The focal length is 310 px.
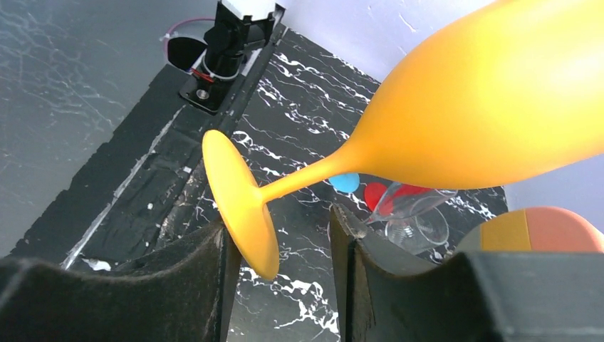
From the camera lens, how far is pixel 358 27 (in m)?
0.748

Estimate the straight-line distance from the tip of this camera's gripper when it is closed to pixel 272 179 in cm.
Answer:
36.3

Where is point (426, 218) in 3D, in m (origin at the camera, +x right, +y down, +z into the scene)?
(0.196, 0.070, 0.489)

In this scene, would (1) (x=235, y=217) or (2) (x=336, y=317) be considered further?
(2) (x=336, y=317)

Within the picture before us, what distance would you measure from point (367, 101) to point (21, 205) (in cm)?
65.1

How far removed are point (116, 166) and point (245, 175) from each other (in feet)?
1.143

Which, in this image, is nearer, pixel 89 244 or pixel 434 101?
pixel 434 101

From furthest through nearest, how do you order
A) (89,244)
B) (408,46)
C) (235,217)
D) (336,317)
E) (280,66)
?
(408,46)
(280,66)
(336,317)
(89,244)
(235,217)

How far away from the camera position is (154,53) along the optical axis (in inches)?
20.64

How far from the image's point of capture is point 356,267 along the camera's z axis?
8.5cm

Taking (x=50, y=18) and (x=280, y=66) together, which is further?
(x=280, y=66)

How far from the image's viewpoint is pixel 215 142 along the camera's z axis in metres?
0.132

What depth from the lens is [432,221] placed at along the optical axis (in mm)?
485

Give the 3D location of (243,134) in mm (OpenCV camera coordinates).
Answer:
(-101, -68, 528)

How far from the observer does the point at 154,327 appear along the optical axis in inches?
2.33

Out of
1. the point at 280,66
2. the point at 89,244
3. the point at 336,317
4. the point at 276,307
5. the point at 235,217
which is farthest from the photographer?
the point at 280,66

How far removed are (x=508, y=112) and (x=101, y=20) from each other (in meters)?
0.620

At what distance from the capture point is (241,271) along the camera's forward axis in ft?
1.367

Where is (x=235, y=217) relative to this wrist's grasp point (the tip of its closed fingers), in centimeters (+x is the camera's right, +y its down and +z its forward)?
(-1.8, -0.1, -3.1)

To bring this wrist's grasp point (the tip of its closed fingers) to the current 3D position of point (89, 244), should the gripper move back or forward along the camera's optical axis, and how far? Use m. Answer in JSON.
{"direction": "forward", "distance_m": 0.204}

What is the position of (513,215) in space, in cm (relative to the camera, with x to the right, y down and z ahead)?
(34.1, 6.7, 49.3)

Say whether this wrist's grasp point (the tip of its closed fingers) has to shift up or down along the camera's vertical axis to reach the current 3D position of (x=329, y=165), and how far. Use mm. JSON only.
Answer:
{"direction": "up", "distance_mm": 22}

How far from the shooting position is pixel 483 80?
0.108 m

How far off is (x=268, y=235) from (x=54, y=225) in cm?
34.1

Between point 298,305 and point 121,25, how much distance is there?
1.777 feet

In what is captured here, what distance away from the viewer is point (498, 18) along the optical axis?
0.364 ft

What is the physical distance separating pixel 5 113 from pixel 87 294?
0.485 meters
